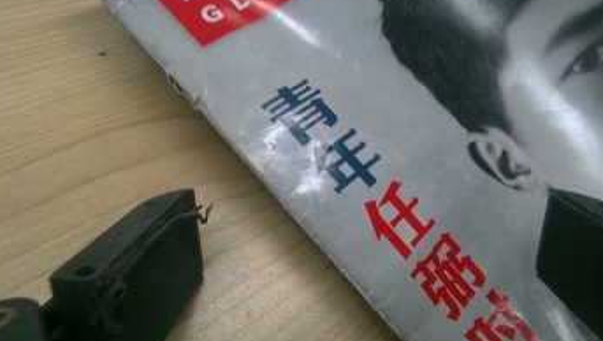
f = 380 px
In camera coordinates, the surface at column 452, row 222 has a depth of 9.6 centimetres.
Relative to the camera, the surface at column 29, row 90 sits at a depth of 12.0 centimetres.
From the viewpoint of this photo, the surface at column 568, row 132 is 12.3 centimetres away.
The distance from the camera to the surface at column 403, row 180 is 9.8 centimetres.
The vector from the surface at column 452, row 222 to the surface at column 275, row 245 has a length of 4.8 centimetres.
